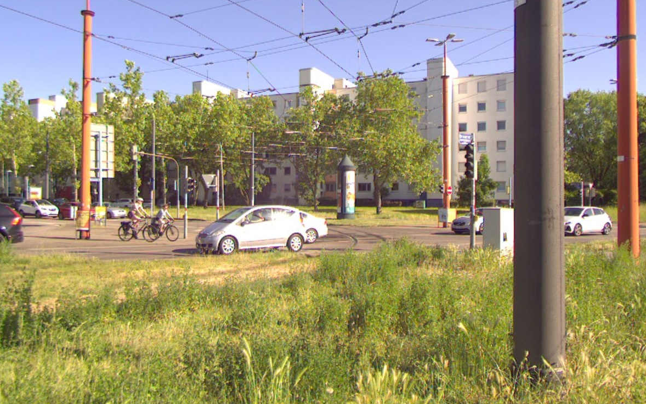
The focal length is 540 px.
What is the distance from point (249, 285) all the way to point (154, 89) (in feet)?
199

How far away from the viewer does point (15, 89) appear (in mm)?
56323

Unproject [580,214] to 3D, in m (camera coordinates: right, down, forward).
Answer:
(12.98, 0.59, 28.40)

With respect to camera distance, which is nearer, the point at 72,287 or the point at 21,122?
the point at 72,287

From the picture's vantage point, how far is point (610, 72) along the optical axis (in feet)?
44.0

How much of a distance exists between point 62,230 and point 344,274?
2198 cm

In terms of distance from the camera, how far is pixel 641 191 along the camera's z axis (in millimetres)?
68362

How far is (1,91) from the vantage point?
57.1m

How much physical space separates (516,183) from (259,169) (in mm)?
76517

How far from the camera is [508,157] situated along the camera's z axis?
3759 mm

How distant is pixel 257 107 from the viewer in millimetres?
66021

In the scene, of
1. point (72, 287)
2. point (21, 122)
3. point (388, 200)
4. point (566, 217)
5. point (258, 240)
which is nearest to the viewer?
point (72, 287)

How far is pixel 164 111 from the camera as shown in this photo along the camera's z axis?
6274 centimetres

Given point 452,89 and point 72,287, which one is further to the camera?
point 452,89

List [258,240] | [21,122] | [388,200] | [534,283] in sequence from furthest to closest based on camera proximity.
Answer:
[388,200]
[21,122]
[258,240]
[534,283]

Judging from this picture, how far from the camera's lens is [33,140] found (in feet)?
241

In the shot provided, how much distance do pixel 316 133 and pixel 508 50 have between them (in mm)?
57578

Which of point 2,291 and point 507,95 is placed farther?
point 2,291

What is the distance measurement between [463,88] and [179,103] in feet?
134

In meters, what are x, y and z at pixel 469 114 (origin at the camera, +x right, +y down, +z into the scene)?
(21.13, -12.20, 80.01)

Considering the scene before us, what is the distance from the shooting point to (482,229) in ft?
39.7

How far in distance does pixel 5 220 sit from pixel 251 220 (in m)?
7.87

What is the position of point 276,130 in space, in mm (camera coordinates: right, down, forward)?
(-5252, -7640, 59697)
